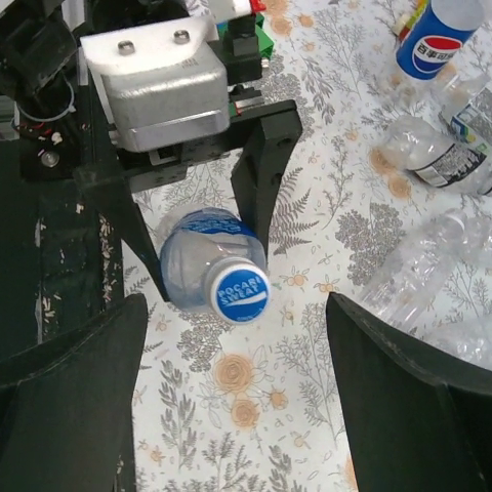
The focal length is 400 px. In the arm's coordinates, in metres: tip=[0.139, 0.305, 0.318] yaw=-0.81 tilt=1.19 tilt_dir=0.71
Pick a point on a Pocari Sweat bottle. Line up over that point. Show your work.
Pocari Sweat bottle: at (211, 284)
Where the gripper would land: (227, 317)
Offset right in the image ≈ -0.007 m
Offset up in the image ≈ 0.015 m
Image right, in the arm's axes = (cos(yaw), sin(yaw)) = (cos(-0.81), sin(-0.81)) = (0.689, -0.724)
Image up, in the arm's axes = (-sin(yaw), cos(yaw)) = (0.724, 0.689)
Move = offset right · image right + offset up · image up = -0.007 · (0.689, -0.724) + 0.015 · (0.724, 0.689) = (0.006, 0.015) m
Goal = tip + move = (0.139, 0.305) + (0.006, 0.015) = (0.145, 0.320) m
Length of the move = √(0.006² + 0.015²) = 0.016 m
Lined up already (within 0.02 m)? 0.016 < 0.02, so yes
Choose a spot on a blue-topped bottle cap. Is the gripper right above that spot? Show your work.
Blue-topped bottle cap: at (241, 291)
Where the gripper would land: (227, 317)
Offset right in the image ≈ 0.006 m
Offset up in the image ≈ 0.012 m
Image right, in the arm's axes = (cos(yaw), sin(yaw)) = (cos(-0.81), sin(-0.81)) = (0.689, -0.724)
Image up, in the arm's axes = (-sin(yaw), cos(yaw)) = (0.724, 0.689)
Move = offset right · image right + offset up · image up = 0.006 · (0.689, -0.724) + 0.012 · (0.724, 0.689) = (0.013, 0.004) m
Goal = tip + move = (0.139, 0.305) + (0.013, 0.004) = (0.152, 0.309) m
Length of the move = √(0.013² + 0.004²) = 0.014 m
Lined up (within 0.02 m)? 0.014 < 0.02, so yes
